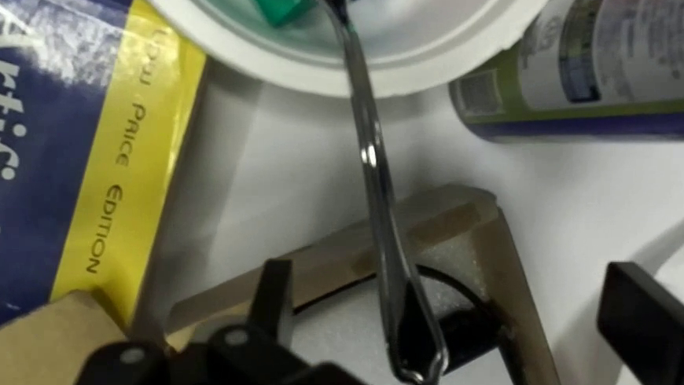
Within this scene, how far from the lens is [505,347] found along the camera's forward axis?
21.6 cm

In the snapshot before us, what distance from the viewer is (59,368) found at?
0.493 ft

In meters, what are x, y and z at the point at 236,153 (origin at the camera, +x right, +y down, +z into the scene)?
(-0.040, -0.015, 0.220)

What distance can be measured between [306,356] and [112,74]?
103 mm

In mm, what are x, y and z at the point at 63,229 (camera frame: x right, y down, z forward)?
(-81, 11, 168)

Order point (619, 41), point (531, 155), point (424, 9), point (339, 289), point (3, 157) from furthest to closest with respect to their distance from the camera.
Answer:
point (531, 155) → point (424, 9) → point (339, 289) → point (3, 157) → point (619, 41)

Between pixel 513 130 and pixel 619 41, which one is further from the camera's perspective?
pixel 513 130

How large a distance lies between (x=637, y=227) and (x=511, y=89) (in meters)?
0.121

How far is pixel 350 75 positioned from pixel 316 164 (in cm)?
6.7

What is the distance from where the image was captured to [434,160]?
238 mm

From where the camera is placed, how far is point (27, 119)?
16.3 centimetres

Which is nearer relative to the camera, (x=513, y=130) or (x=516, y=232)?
(x=513, y=130)

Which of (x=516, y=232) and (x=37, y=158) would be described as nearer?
(x=37, y=158)

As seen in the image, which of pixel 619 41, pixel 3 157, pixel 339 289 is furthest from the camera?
pixel 339 289

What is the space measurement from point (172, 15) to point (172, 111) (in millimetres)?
28

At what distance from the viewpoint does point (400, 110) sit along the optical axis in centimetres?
23.3

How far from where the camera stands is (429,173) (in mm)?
238

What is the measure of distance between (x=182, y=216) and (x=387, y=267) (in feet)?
0.298

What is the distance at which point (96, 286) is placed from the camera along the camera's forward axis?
0.560ft

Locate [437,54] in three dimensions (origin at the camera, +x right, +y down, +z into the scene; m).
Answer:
(0.029, -0.042, 0.177)

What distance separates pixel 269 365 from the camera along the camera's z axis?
0.340 feet

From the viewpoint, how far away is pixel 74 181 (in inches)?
6.59

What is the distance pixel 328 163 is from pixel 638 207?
0.484ft
